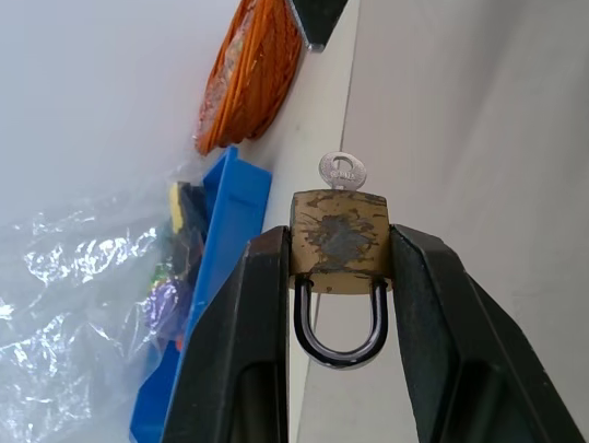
What's the depth to the key located at (341, 171)? Tell me briefly. -> I'd estimate 4.5 inches.
Tell me how far into the scene the surface at (51, 366) sits, measured from the camera. Tell me briefly. -> Its depth is about 19.5 inches.
camera distance: the surface at (451, 252) less than the surface at (478, 101)? Yes or no? -> yes
How far away does the surface at (191, 218) sit from the point where this was shot? Tell me briefly. -> 20.8 inches from the camera.
What's the depth to the surface at (506, 151)? Tell me briefly. -> 7.5 inches from the camera.
